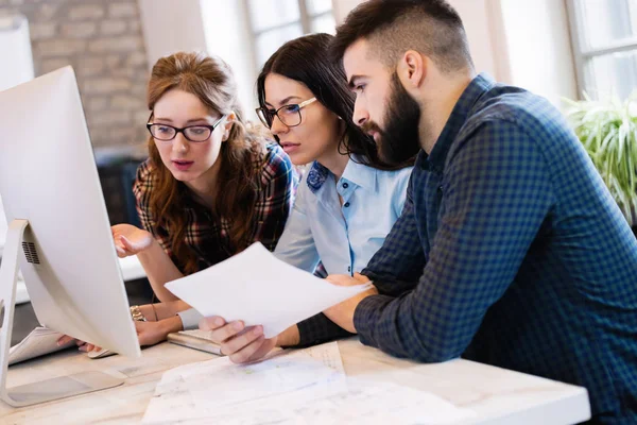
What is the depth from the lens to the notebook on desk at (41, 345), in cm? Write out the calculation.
Opposite edges: (8, 360), (73, 340)
Physical size across the line of sight: about 15.0 cm
Size in the image = sqrt((73 - 8)^2 + (360 - 340)^2) = 68 px
Focal length: about 810 px
Distance from the camera = focal length * physical size / size in the image = 810 * 15.0 / 68 = 178.7 cm
